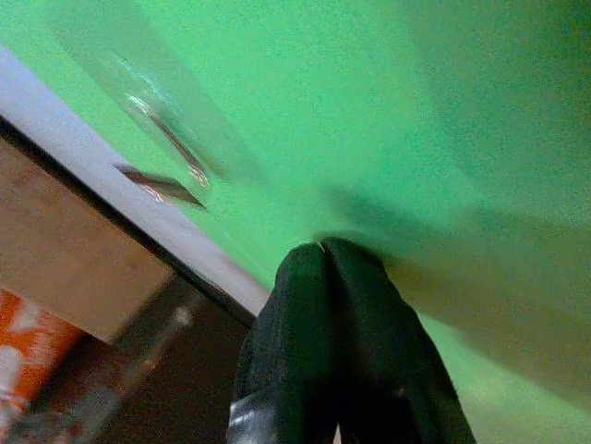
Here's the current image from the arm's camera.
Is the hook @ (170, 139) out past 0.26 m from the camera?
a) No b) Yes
a
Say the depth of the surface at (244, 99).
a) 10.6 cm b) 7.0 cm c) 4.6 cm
b
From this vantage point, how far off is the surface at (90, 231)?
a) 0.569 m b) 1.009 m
a
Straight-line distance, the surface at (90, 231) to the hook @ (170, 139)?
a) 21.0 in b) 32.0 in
a
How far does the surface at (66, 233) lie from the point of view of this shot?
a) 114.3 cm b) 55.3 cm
b
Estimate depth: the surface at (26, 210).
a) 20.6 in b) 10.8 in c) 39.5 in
a
